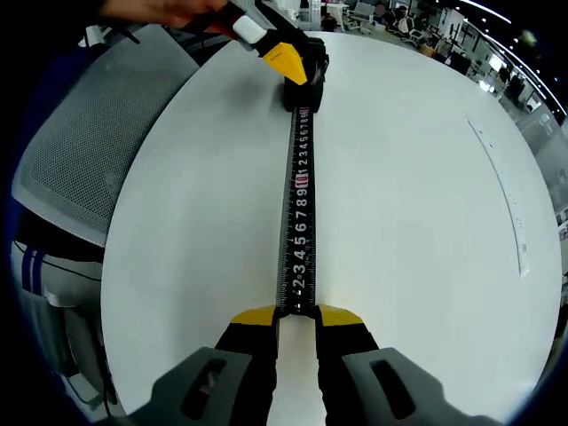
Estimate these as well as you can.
How far does the camera sit from point column 443, row 214?
A) 22.5 centimetres
B) 54.4 centimetres
C) 14.5 centimetres
D) 35.0 centimetres
C

How far off is point column 384, row 266 from whoever took this picture?
A) 6.3 centimetres
B) 13.4 centimetres
B

I'd like the distance from the camera to point column 247, row 142.
A) 18.6 centimetres
B) 8.9 centimetres
A

Which one is farther, camera-wise: point column 442, row 195 or point column 411, row 307?
A) point column 442, row 195
B) point column 411, row 307
A

Can you tell me which is farther away, point column 332, row 152 or point column 275, row 82?
A) point column 275, row 82
B) point column 332, row 152
A

For the log: distance between point column 443, row 214 and point column 332, row 152?
A) 13.2 centimetres
B) 24.7 centimetres
A

